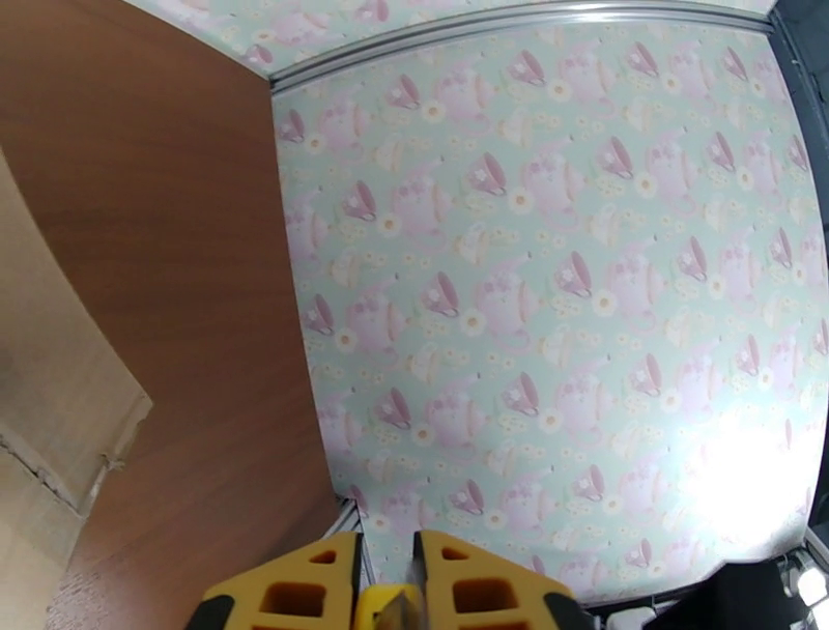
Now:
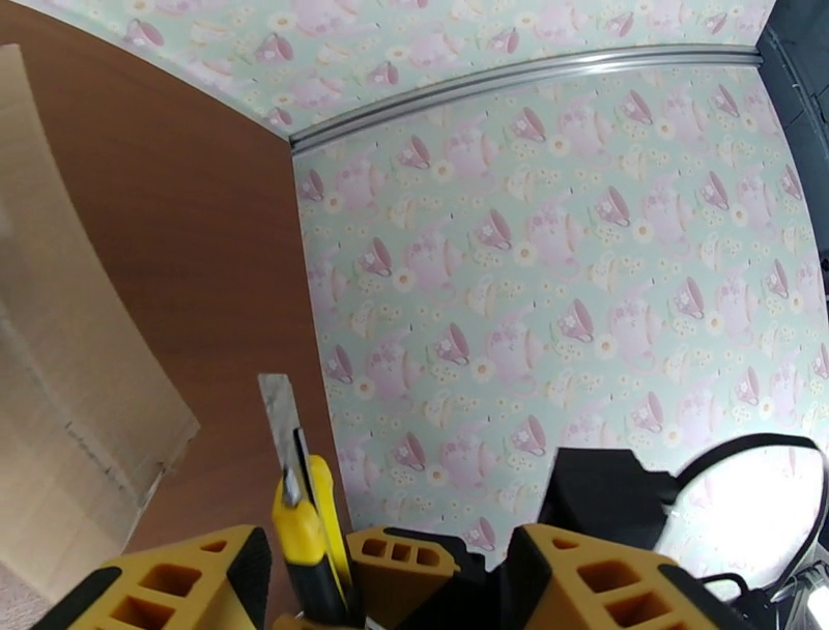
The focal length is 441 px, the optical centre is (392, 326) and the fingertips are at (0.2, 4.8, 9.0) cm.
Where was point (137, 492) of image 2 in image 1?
[75, 496]
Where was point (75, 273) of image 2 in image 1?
out of view
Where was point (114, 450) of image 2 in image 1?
[43, 446]
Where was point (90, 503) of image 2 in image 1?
[19, 516]
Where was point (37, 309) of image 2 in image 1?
out of view
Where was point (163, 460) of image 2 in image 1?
[106, 452]
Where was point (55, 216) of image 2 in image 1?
out of view
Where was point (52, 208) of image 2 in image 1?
out of view
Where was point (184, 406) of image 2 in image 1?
[134, 381]
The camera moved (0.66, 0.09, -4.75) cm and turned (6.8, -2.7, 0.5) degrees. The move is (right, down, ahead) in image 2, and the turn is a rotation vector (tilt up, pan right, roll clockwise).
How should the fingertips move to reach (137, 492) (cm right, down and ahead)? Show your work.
Match in image 1: (75, 496)
Lens distortion: too large to triangulate
Depth by eye ≈ 15.9 cm
Right of the camera ≈ -11.4 cm
Down from the camera ≈ 7.4 cm
Offset = (right, down, depth) - fingertips = (-11.4, 7.4, 15.9) - (0.2, 4.8, 9.0) = (-11.6, 2.6, 6.9) cm
Is that point where the fingertips would close? no
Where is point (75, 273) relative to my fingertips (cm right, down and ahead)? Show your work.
Match in image 1: out of view, so can't triangulate
Depth by eye ≈ 15.5 cm
Right of the camera ≈ -14.3 cm
Down from the camera ≈ -2.4 cm
Offset = (right, down, depth) - fingertips = (-14.3, -2.4, 15.5) - (0.2, 4.8, 9.0) = (-14.5, -7.2, 6.5) cm
Is that point where the fingertips would close? no
